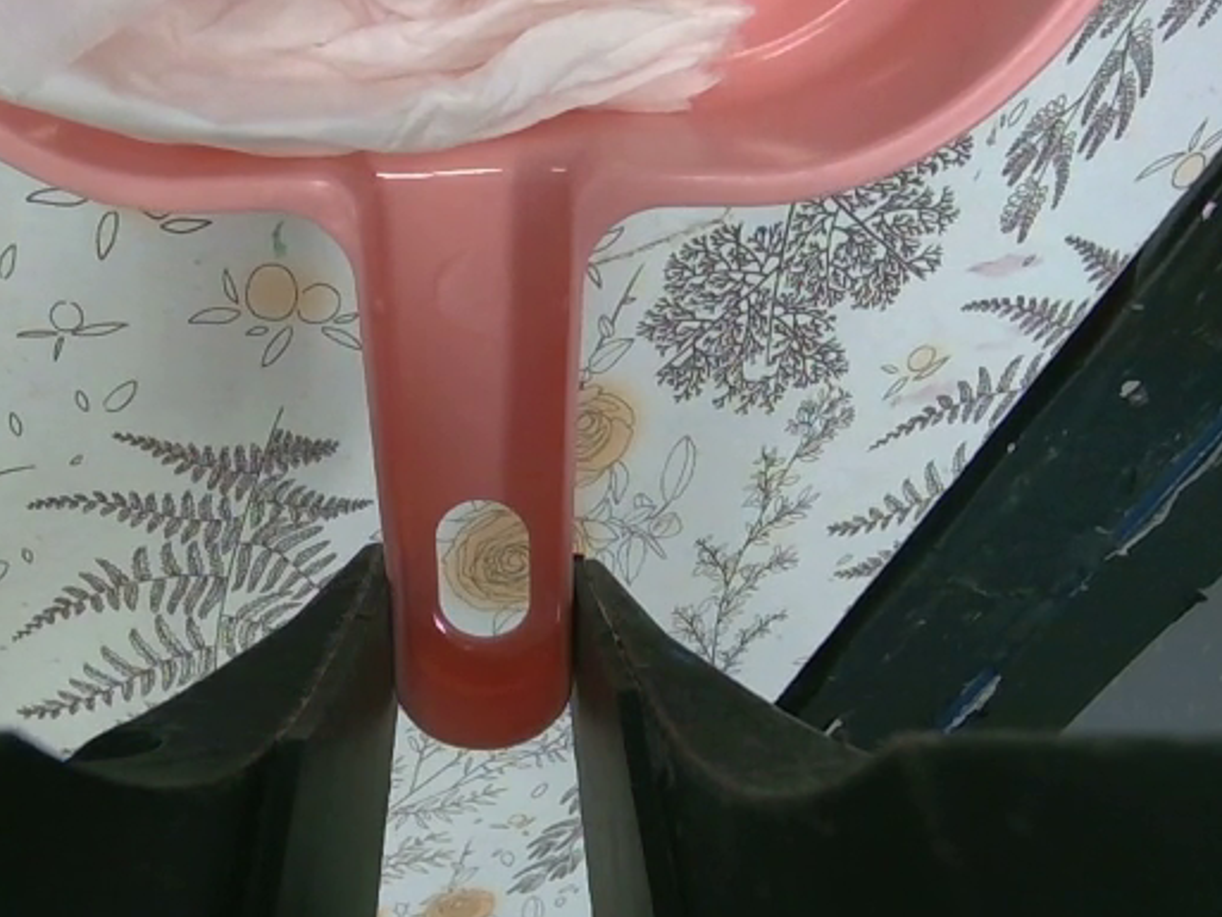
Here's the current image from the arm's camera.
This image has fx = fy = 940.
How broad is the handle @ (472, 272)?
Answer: 25 millimeters
